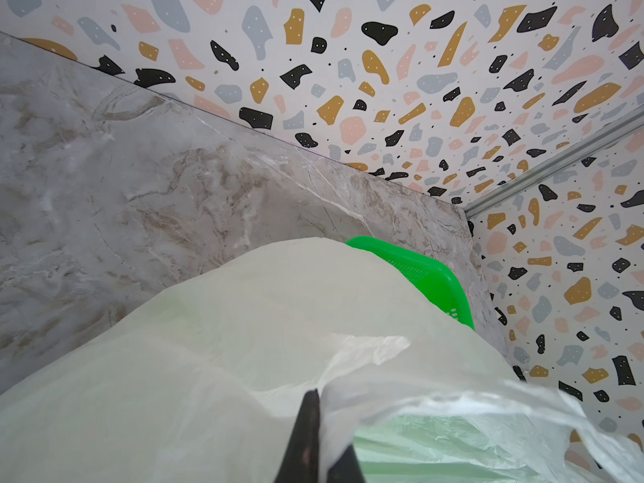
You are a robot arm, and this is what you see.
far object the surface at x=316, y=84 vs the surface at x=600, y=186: the surface at x=600, y=186
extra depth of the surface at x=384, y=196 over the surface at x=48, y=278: 34.6 cm
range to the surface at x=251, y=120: 47.8 cm
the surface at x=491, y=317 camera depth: 65.5 cm
